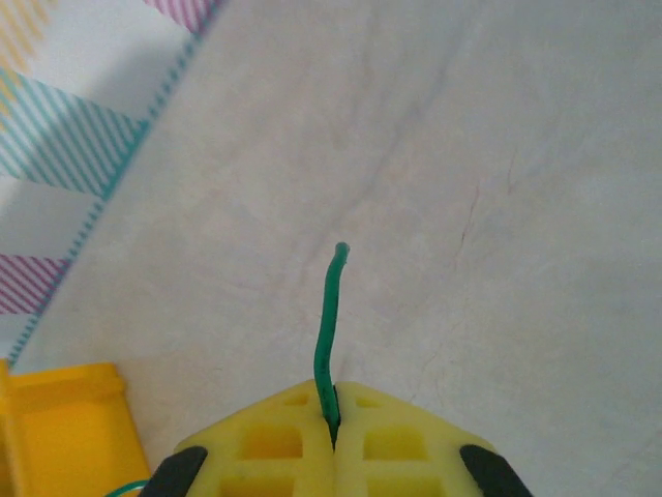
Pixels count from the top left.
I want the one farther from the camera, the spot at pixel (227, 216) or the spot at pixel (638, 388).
the spot at pixel (227, 216)
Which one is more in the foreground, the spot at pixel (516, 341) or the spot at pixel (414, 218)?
the spot at pixel (516, 341)
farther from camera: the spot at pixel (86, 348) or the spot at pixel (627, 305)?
the spot at pixel (86, 348)
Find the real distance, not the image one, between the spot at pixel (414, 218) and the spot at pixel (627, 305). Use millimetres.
89 mm
